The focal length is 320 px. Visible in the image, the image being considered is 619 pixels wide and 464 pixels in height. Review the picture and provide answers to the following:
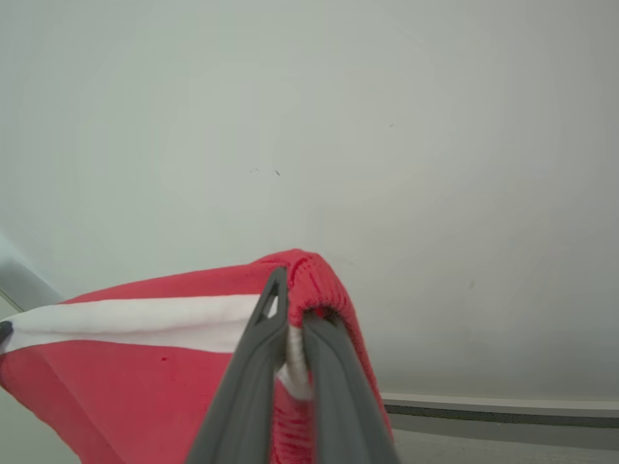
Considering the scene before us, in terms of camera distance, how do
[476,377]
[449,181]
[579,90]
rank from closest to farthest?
[579,90], [449,181], [476,377]

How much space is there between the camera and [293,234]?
461 mm

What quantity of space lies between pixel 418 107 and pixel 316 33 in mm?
119

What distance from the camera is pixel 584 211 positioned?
0.300 m

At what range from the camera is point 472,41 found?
0.845ft

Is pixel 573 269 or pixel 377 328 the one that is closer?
pixel 573 269

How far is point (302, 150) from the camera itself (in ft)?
1.239

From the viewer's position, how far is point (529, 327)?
1.323ft

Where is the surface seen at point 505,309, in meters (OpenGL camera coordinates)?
(0.245, -0.097, -0.401)

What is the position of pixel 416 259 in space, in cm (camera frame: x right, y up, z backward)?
(13.5, -3.5, -40.8)

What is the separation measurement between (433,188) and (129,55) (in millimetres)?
393

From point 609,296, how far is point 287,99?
1.338 feet

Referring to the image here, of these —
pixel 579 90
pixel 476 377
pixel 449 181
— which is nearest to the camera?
pixel 579 90

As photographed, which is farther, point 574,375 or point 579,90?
point 574,375

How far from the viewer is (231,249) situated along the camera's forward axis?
0.526m

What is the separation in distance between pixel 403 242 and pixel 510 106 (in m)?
0.183

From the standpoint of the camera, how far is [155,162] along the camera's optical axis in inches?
18.53

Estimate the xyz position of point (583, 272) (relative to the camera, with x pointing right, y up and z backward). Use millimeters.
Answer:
(288, -43, -335)

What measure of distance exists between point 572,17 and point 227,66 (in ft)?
1.006

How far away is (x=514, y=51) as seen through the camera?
0.251 metres

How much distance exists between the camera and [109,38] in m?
0.366

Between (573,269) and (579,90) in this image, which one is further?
(573,269)

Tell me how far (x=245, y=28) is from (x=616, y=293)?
0.475 meters
